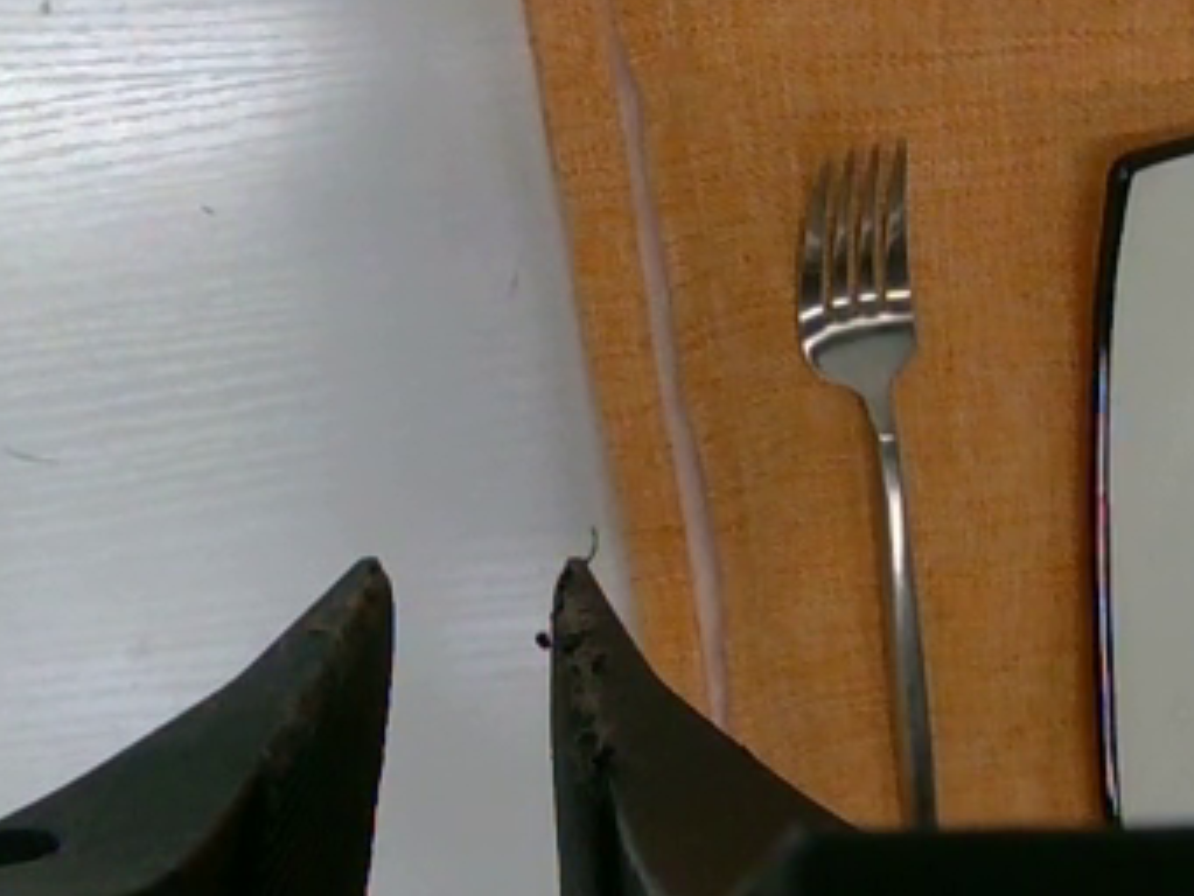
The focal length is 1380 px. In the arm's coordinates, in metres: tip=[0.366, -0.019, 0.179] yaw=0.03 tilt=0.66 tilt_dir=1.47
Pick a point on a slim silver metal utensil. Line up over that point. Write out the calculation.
Slim silver metal utensil: pixel (856, 292)
Spot straight below the gripper: (417, 333)
Offset right in the image ≈ 0.097 m
Offset up in the image ≈ 0.010 m
Image right, in the arm's axes = (cos(yaw), sin(yaw)) = (cos(0.03), sin(0.03)) = (1.000, 0.030)
Image up, in the arm's axes = (-sin(yaw), cos(yaw)) = (-0.030, 1.000)
Move = offset right × image right + offset up × image up = 0.097 × (1.000, 0.030) + 0.010 × (-0.030, 1.000) = (0.097, 0.013) m
New position = tip + move = (0.366, -0.019) + (0.097, 0.013) = (0.463, -0.006) m
Length of the move = √(0.097² + 0.013²) = 0.098 m
Lined up already (within 0.02 m)? 0.098 ≥ 0.02, so no
